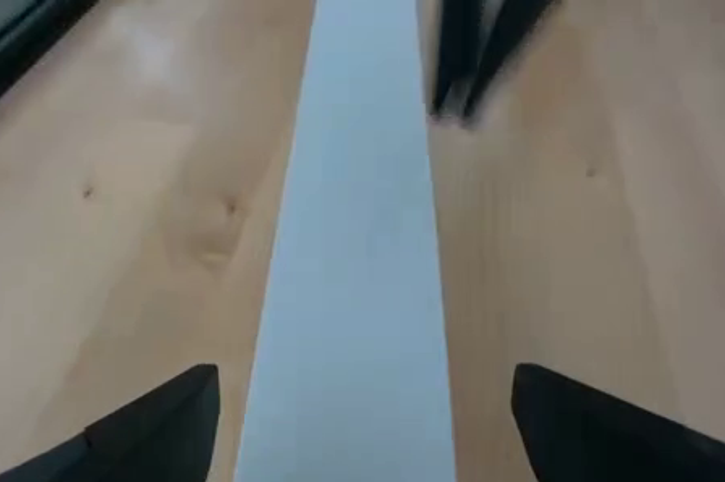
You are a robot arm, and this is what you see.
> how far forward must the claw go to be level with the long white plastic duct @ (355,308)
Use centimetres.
2.6 centimetres
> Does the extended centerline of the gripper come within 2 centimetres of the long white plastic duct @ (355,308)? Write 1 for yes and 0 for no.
1
